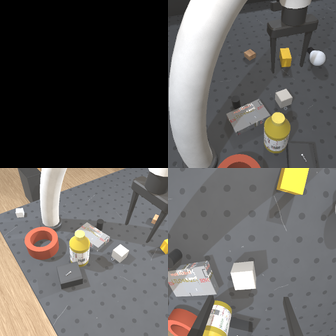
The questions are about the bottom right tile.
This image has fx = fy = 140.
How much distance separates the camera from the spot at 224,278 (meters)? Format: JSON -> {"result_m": 0.290}
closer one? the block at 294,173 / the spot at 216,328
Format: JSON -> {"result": "block at 294,173"}
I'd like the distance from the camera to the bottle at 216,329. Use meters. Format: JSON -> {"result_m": 0.243}
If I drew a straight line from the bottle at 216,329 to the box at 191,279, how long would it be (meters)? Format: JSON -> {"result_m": 0.113}
